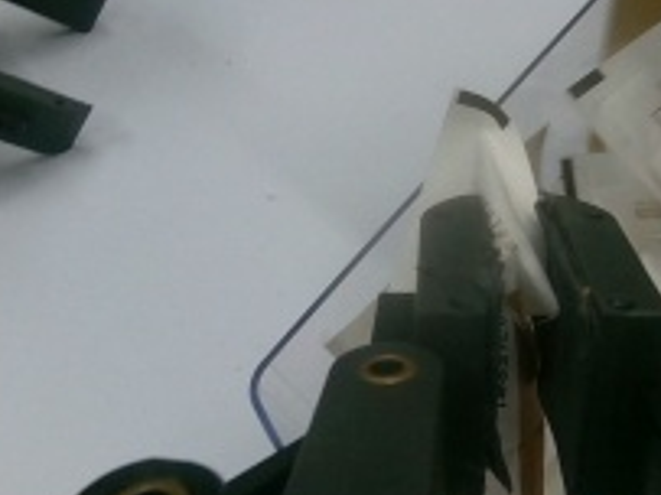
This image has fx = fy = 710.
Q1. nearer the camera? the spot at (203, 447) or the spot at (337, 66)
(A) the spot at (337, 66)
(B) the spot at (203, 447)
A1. (B) the spot at (203, 447)

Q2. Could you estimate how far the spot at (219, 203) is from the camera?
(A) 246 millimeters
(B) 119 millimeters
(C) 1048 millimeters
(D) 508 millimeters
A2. (A) 246 millimeters

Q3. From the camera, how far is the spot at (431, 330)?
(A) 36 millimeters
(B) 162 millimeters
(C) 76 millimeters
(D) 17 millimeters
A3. (C) 76 millimeters

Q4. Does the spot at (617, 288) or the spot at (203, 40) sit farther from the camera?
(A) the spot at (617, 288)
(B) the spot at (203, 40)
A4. (B) the spot at (203, 40)

